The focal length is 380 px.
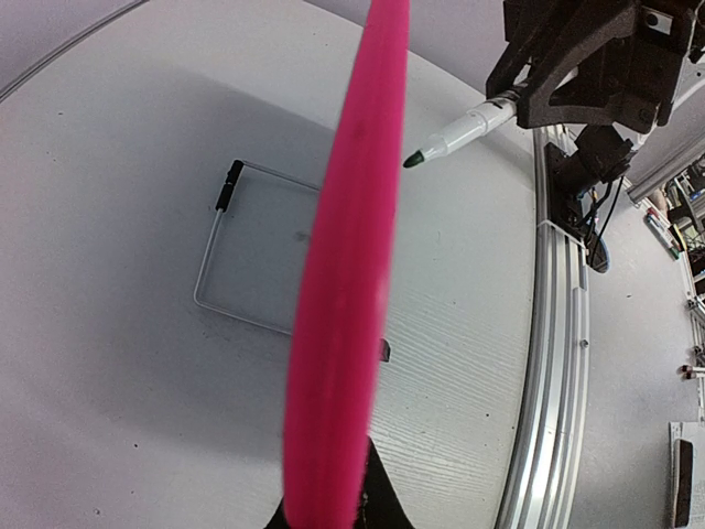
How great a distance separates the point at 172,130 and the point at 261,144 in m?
0.100

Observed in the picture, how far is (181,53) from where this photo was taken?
418mm

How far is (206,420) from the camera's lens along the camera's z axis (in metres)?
0.254

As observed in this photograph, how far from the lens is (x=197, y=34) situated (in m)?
0.446

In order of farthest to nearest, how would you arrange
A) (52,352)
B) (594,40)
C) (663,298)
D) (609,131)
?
1. (663,298)
2. (609,131)
3. (52,352)
4. (594,40)

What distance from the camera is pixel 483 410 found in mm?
333

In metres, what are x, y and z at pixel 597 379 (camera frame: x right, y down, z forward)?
(0.332, 0.159, 0.394)

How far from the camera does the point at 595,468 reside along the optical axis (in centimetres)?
33.4

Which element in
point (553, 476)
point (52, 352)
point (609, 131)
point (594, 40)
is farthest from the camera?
point (609, 131)

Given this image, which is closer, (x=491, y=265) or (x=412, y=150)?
(x=491, y=265)

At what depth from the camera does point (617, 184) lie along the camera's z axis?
662 mm

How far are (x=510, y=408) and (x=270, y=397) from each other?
0.246 m

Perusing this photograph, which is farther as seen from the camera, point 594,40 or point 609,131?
point 609,131

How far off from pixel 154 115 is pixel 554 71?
0.391m

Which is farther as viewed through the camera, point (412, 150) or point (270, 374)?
point (412, 150)

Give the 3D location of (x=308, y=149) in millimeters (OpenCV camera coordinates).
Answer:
(-38, -121, 407)

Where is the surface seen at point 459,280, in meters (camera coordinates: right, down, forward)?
(0.128, 0.025, 0.396)

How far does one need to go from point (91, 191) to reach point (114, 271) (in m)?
0.091

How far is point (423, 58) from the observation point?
1.991 ft

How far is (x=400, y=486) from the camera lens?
0.276m

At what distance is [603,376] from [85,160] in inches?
26.25

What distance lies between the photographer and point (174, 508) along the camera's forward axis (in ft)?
0.704

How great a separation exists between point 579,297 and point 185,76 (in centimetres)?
58.9
